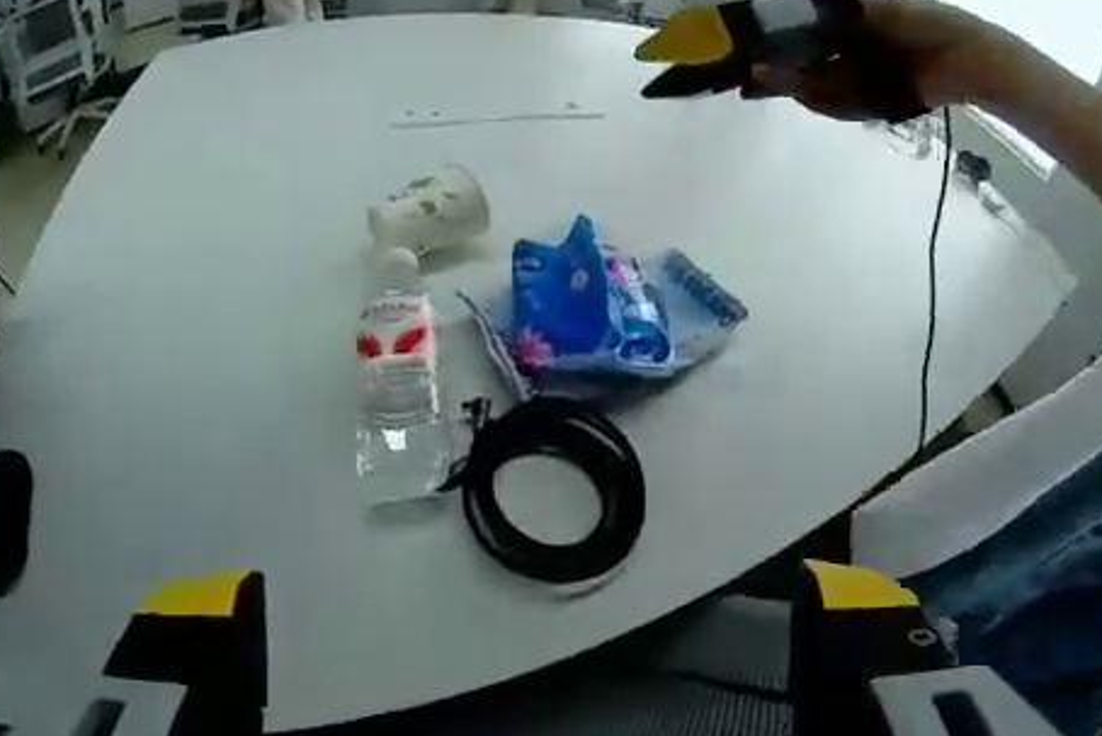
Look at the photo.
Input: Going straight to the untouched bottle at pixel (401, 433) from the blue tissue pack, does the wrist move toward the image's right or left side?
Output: Left
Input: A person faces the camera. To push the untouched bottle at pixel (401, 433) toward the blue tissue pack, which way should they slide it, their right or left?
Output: Left
